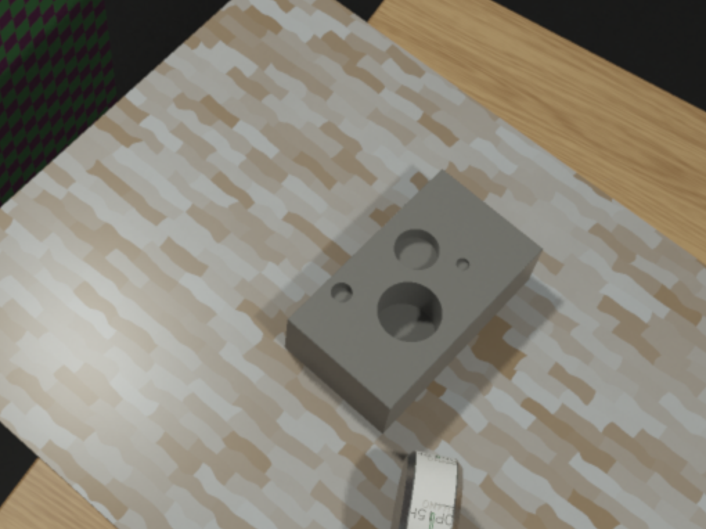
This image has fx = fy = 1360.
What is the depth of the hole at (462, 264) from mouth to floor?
0.004 meters.

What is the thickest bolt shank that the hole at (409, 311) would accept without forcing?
0.044 meters.

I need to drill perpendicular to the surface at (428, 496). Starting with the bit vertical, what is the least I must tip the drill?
5°.

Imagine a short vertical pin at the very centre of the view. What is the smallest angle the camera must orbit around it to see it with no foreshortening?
64°.

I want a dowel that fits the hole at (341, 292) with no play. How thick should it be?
0.015 meters.

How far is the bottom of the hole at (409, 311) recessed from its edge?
0.037 meters.

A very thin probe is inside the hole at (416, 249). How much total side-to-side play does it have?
0.032 meters.

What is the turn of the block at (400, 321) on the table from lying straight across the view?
48°.

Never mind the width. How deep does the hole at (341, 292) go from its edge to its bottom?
0.008 meters.

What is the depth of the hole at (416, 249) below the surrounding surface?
0.013 meters.

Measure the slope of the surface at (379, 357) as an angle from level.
0°.

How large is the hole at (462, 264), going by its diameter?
0.009 meters.

